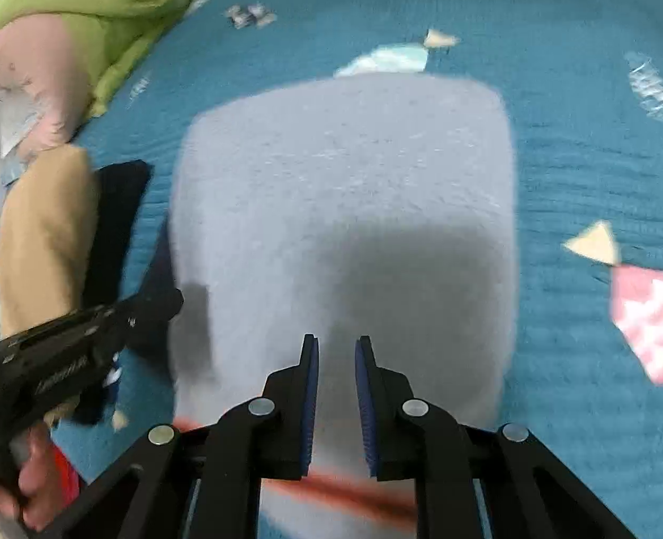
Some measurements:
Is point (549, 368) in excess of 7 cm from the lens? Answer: Yes
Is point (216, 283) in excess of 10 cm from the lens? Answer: Yes
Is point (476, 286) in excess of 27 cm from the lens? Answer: No
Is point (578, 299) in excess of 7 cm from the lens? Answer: Yes
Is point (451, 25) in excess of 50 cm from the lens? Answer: No
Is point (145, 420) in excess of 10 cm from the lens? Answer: Yes
